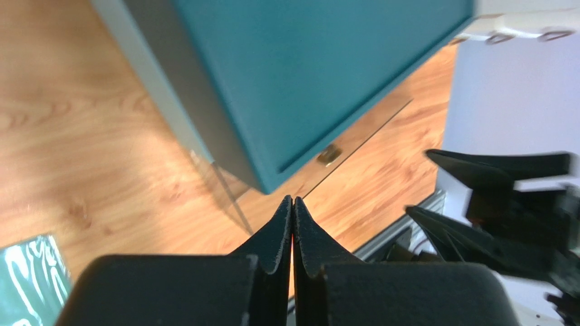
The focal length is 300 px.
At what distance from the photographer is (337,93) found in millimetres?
220

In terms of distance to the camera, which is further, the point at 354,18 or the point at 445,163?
the point at 445,163

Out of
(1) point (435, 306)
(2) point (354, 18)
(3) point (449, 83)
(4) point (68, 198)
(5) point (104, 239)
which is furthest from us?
(3) point (449, 83)

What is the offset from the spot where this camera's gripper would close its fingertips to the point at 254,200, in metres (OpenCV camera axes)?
(-0.054, 0.028, 0.257)

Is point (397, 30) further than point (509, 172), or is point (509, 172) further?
point (509, 172)

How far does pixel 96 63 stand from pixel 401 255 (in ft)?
2.275

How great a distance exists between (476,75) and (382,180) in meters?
0.375

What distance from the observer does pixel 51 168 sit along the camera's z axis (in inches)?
9.73

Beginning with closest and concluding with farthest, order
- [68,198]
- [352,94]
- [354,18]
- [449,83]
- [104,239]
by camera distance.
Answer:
[354,18]
[352,94]
[68,198]
[104,239]
[449,83]

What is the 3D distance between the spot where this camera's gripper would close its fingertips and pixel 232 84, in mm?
72

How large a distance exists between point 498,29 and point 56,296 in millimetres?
630

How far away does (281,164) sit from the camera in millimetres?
199

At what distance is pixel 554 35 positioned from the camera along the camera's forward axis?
18.93 inches

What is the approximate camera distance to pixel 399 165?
0.657m

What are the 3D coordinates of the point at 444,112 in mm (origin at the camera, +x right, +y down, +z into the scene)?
(378, -134, 737)

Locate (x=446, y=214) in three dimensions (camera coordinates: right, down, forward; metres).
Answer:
(0.462, 0.147, 0.887)

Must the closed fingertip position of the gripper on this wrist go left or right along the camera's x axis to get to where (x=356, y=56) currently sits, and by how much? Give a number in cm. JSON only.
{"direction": "right", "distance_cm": 4.8}

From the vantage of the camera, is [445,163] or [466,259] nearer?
[466,259]

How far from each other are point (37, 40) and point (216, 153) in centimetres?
15.9

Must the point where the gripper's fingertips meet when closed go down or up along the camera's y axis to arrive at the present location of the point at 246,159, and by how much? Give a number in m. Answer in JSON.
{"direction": "up", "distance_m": 0.023}

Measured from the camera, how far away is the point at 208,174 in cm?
34.8

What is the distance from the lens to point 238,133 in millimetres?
172

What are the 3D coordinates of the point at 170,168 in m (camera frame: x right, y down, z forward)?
(-0.133, 0.002, 0.315)

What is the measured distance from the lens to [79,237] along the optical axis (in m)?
0.276

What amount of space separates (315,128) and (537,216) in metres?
0.227

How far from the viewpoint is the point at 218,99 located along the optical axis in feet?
0.523

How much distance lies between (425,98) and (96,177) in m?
0.629
